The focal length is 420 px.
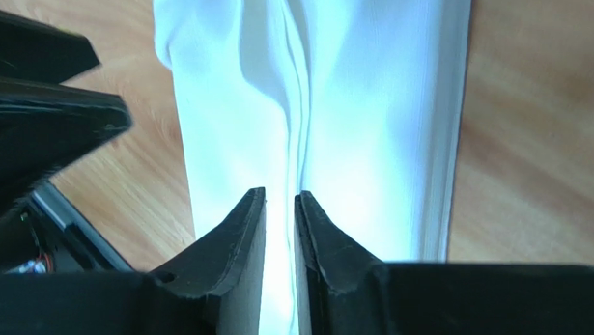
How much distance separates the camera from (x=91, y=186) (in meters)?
0.37

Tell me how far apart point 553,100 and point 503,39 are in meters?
0.03

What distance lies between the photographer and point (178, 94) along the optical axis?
0.778ft

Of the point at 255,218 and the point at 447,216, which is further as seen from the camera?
the point at 447,216

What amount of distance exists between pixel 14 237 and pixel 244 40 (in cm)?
37.5

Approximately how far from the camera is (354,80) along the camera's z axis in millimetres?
185

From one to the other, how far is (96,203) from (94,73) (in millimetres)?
127

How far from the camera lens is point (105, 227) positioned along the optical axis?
1.246 ft

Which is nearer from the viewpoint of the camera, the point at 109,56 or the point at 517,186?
the point at 517,186

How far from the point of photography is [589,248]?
0.542ft

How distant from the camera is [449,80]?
0.17m

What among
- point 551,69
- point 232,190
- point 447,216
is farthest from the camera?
point 232,190

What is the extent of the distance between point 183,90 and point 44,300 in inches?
8.40

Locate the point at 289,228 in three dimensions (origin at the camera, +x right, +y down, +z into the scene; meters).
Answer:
(-0.005, 0.035, 0.241)

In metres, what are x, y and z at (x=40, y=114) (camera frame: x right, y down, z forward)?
(-0.069, -0.014, 0.107)

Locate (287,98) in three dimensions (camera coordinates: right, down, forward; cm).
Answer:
(-0.5, -3.4, 20.7)

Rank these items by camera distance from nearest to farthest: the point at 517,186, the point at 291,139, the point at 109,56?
the point at 517,186, the point at 291,139, the point at 109,56

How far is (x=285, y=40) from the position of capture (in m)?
0.19

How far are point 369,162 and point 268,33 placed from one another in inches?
3.08

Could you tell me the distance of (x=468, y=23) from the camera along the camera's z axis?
0.522 feet

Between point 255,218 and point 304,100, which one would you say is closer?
point 255,218

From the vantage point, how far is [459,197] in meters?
0.19

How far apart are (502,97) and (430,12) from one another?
0.04 meters
